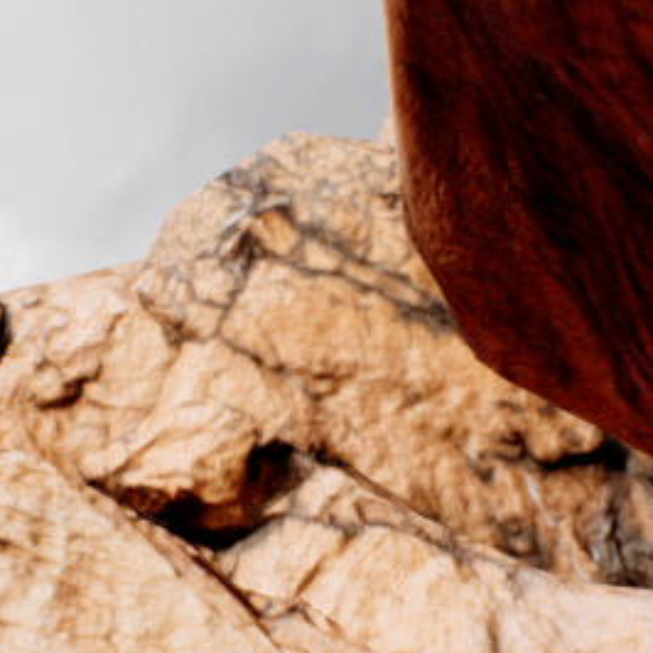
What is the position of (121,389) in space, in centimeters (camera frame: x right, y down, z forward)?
(-615, 194, 2290)

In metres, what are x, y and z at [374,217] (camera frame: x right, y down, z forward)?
(1.46, -3.43, 26.38)

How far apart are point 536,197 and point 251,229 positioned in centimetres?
2195

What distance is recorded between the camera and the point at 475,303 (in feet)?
15.4

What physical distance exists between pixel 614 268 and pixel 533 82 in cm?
101

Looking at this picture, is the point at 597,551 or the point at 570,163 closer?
the point at 570,163

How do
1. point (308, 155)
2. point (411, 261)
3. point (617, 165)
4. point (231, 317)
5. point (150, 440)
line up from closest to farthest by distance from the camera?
point (617, 165) < point (150, 440) < point (231, 317) < point (411, 261) < point (308, 155)

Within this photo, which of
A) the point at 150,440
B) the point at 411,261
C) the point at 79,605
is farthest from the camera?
the point at 411,261

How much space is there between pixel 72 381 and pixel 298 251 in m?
8.10

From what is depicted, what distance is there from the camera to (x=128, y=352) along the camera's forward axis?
77.3ft

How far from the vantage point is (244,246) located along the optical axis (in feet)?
82.5

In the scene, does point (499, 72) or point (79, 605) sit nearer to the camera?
point (499, 72)

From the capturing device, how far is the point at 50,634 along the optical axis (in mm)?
15432

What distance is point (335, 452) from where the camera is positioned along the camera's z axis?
69.2 feet

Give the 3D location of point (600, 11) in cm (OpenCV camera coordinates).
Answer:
(71, -82, 224)

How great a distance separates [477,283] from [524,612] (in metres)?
13.5

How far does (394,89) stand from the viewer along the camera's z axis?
13.3 ft

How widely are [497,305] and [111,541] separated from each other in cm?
1567

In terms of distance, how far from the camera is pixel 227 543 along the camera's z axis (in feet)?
68.2

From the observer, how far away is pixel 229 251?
25.0m

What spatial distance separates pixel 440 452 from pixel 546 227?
18765 millimetres

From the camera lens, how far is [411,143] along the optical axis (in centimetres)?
422

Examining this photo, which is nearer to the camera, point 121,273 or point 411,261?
point 411,261
